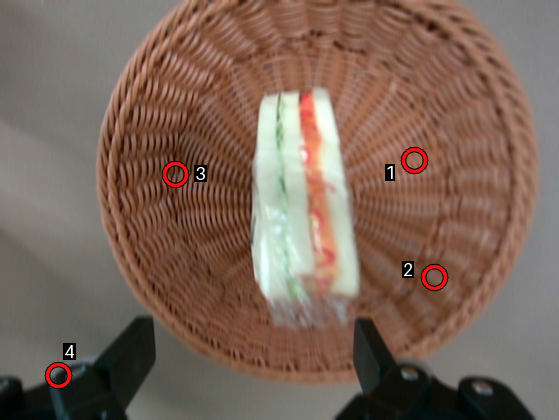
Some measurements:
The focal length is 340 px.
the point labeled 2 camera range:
10.4 in
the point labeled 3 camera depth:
11.0 in
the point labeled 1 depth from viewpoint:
10.1 in
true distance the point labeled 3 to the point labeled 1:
7.5 in
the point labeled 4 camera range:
4.1 in
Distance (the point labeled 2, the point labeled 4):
9.8 in
